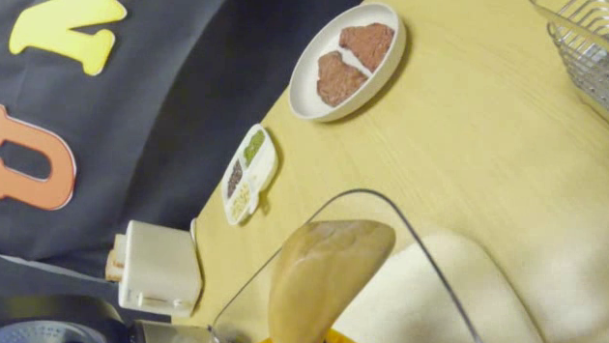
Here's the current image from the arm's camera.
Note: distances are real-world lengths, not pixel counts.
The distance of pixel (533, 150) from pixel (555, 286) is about 4.2 inches.
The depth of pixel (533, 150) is 7.0 inches.
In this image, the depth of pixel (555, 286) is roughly 5.2 inches.
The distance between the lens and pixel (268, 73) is 25.1 inches.
